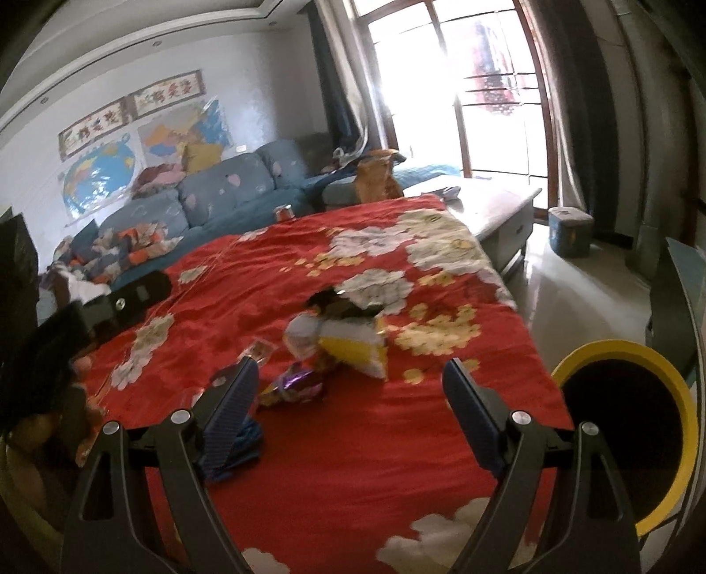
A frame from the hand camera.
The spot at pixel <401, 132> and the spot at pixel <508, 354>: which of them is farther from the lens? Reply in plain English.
The spot at pixel <401, 132> is deeper.
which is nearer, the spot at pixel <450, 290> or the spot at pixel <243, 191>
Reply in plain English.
It looks like the spot at pixel <450, 290> is nearer.
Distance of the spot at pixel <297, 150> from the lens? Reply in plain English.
Its depth is about 8.8 feet.
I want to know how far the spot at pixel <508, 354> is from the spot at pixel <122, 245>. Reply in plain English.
About 8.0 feet.
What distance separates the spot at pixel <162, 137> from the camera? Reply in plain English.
Somewhere near 6.4 feet.
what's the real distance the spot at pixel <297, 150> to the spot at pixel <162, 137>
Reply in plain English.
It comes to 5.1 feet.
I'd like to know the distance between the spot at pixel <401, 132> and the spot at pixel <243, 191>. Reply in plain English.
Straight line: 5.6 feet.
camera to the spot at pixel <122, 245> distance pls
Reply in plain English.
Looks like 5.1 feet.
